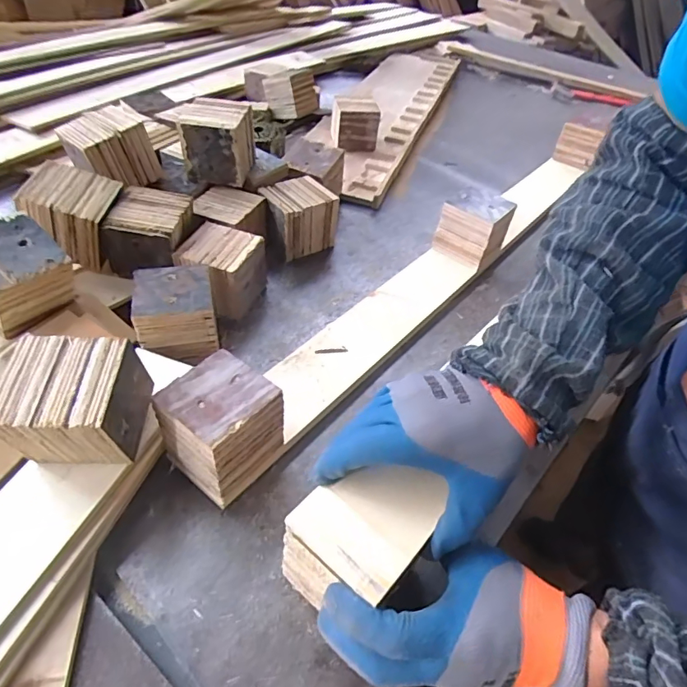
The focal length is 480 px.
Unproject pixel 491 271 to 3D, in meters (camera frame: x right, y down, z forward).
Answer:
(0.230, -0.112, 0.746)

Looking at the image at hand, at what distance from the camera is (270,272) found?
687 mm

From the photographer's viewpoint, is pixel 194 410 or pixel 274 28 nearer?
pixel 194 410

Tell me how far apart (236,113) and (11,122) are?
54.4 cm

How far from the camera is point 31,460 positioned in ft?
1.36

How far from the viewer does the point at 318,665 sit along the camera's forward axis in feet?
1.18

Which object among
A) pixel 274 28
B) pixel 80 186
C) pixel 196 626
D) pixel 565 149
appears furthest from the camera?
pixel 274 28

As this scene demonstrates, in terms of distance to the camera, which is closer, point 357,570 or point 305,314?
point 357,570

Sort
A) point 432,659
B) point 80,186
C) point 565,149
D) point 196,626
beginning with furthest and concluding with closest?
point 565,149, point 80,186, point 196,626, point 432,659

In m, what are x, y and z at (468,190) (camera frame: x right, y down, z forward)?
(0.237, -0.290, 0.910)

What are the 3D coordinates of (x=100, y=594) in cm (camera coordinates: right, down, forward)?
(-19.5, 20.2, 38.7)

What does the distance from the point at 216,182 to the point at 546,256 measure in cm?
48.3

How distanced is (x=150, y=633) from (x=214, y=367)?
0.700 feet

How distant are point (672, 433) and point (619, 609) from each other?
0.695 feet

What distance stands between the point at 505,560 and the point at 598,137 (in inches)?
36.53

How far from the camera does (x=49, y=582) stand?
360mm

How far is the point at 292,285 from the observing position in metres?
0.68

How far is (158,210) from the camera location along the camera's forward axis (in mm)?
586

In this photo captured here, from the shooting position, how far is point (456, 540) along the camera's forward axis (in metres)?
0.33

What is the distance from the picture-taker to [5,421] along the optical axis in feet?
1.16

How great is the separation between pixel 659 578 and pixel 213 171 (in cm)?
71.7

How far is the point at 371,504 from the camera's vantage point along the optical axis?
0.34m

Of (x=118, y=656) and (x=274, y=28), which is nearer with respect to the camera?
(x=118, y=656)
